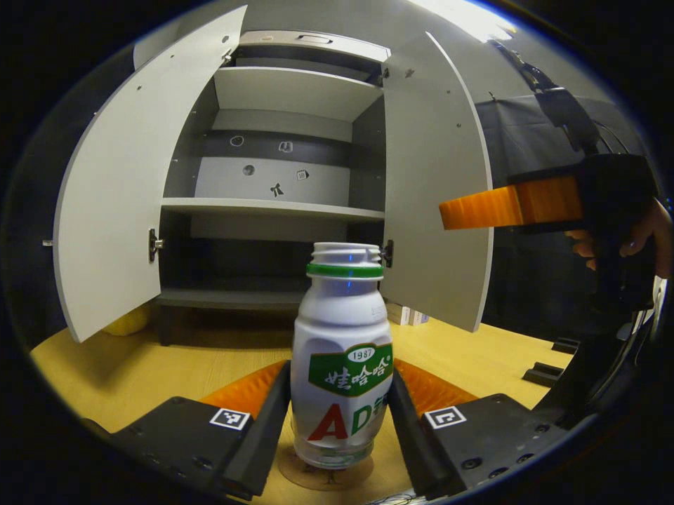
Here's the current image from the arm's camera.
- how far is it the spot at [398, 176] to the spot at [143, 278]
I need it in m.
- 0.532 metres
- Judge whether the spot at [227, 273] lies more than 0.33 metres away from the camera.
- Yes
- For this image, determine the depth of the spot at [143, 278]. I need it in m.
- 0.267 metres
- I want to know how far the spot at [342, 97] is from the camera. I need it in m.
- 0.545 metres
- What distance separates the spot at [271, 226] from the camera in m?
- 0.642 metres
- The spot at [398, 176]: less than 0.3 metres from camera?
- No
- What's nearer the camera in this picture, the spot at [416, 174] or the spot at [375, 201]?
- The spot at [416, 174]
